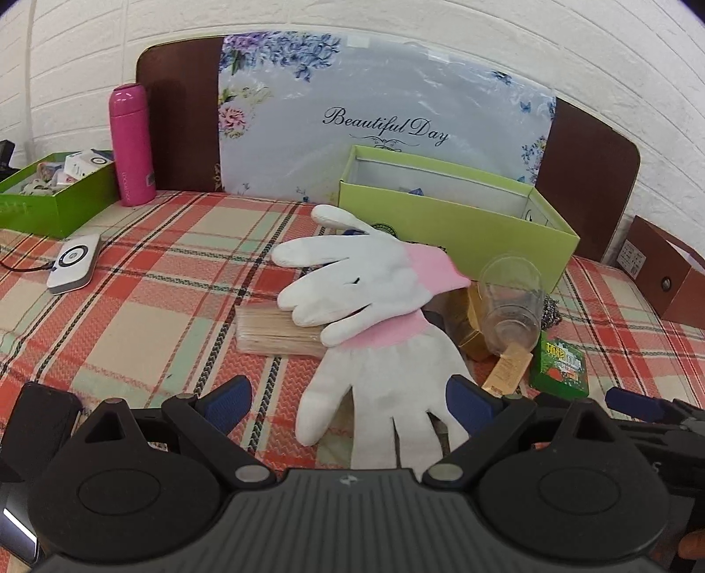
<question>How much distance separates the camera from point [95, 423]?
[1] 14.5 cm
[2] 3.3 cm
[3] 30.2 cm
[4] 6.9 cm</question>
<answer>[4] 6.9 cm</answer>
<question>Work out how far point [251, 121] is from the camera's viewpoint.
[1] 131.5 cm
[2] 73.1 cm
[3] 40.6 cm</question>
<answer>[3] 40.6 cm</answer>
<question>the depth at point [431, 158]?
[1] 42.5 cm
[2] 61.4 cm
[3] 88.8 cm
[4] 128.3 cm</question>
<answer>[1] 42.5 cm</answer>
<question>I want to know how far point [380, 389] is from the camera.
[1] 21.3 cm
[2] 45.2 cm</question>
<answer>[1] 21.3 cm</answer>
